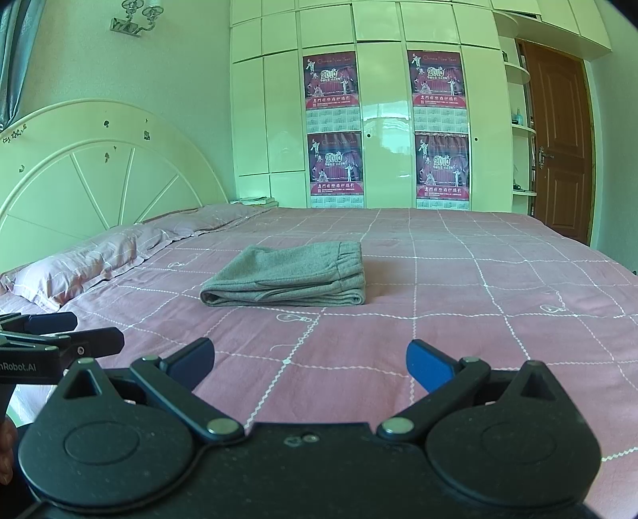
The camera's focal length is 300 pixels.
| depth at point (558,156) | 1.90 meters |
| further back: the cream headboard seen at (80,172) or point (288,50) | Point (288,50) |
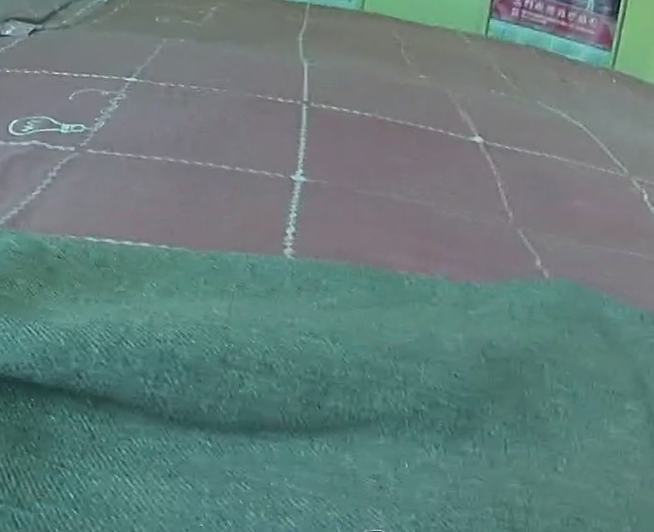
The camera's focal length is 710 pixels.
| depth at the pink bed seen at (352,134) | 0.56 meters |
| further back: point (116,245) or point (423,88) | Point (423,88) |
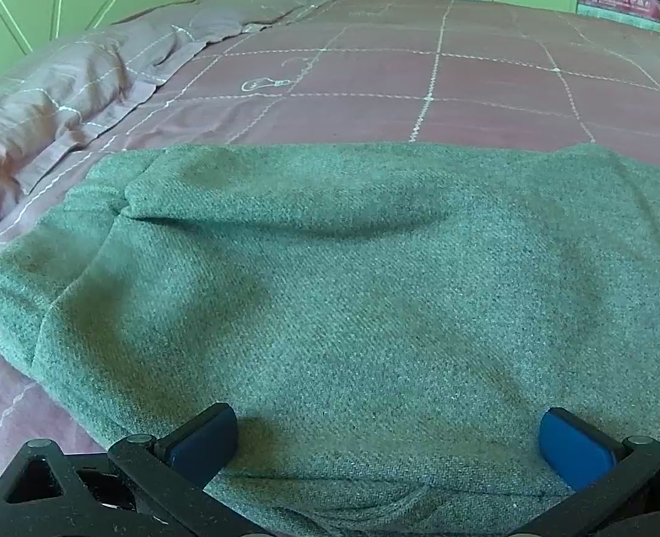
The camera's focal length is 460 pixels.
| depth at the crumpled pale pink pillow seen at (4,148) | 0.35 meters |
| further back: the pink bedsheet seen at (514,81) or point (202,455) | The pink bedsheet seen at (514,81) |
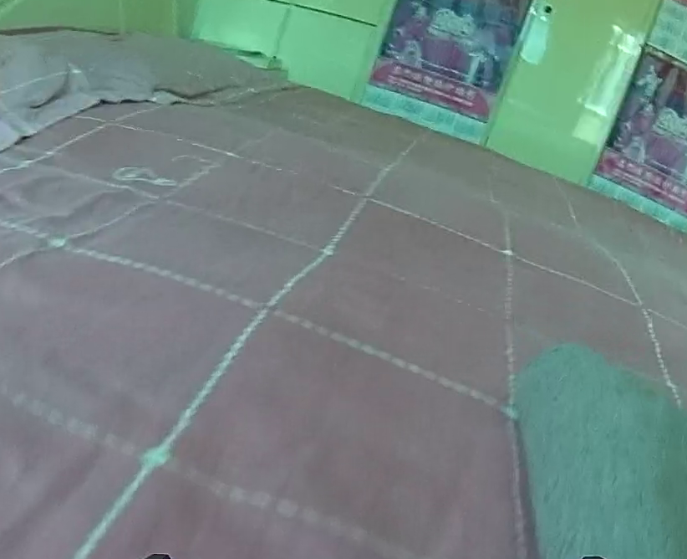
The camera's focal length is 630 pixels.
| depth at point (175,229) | 0.45 meters |
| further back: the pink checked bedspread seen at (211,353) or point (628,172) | Point (628,172) |
